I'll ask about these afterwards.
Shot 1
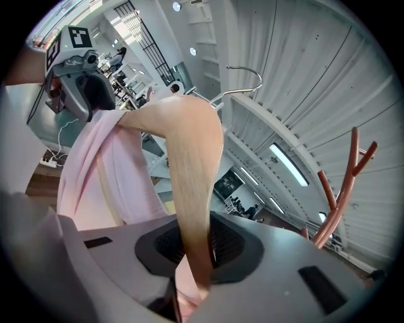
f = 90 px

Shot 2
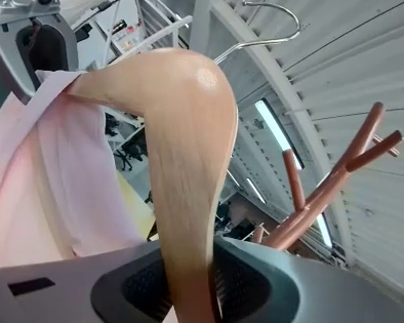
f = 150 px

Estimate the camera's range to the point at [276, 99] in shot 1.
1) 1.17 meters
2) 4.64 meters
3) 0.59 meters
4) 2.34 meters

1) 1.17 meters

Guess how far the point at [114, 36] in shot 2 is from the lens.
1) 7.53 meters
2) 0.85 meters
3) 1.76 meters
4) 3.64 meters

2) 0.85 meters

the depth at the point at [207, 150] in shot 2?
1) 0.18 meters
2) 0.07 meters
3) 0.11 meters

2) 0.07 meters

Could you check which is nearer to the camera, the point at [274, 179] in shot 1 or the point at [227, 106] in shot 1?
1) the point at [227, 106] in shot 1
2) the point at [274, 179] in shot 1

1) the point at [227, 106] in shot 1

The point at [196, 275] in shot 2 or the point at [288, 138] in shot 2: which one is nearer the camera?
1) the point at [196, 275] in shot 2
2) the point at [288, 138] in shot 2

1) the point at [196, 275] in shot 2

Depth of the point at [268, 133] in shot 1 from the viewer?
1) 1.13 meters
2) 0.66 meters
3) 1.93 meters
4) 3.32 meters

3) 1.93 meters

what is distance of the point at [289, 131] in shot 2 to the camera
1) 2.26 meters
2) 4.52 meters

1) 2.26 meters

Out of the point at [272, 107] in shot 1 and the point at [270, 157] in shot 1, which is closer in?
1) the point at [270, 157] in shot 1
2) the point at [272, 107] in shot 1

2) the point at [272, 107] in shot 1

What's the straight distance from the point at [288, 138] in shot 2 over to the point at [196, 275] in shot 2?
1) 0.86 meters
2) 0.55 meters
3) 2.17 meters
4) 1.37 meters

3) 2.17 meters

